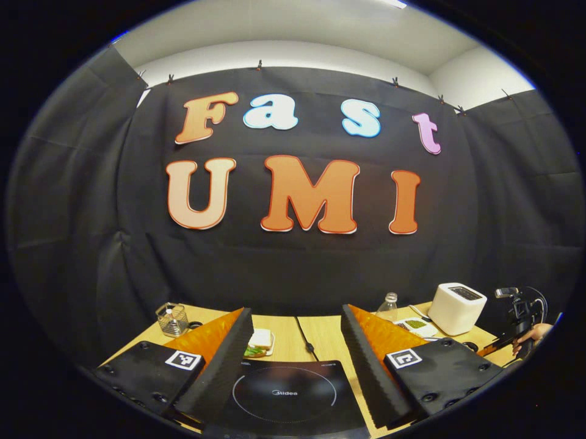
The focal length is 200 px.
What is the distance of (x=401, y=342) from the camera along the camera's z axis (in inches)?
2.86

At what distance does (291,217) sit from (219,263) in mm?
341

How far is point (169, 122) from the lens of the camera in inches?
25.67

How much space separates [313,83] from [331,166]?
0.475 m

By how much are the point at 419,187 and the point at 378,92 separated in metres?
0.555

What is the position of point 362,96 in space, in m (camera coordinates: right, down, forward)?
(0.314, -0.635, 0.674)

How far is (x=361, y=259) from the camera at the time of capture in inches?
27.28

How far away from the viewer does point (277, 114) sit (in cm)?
66.4

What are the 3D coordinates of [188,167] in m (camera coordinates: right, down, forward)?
(-0.408, -0.232, 0.663)

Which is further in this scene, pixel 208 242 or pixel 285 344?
pixel 208 242

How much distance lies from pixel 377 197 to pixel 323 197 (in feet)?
0.694

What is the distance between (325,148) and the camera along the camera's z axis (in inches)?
26.40

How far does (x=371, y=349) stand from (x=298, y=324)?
643mm

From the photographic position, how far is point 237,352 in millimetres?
92

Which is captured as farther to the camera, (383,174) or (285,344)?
(383,174)

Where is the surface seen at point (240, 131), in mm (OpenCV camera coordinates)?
(-201, -386, 664)

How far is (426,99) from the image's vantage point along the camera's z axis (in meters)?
0.682

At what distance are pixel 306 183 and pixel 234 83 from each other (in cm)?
65.3

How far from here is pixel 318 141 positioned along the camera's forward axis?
2.196ft

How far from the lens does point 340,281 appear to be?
2.295 ft

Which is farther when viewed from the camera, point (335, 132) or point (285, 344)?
point (335, 132)
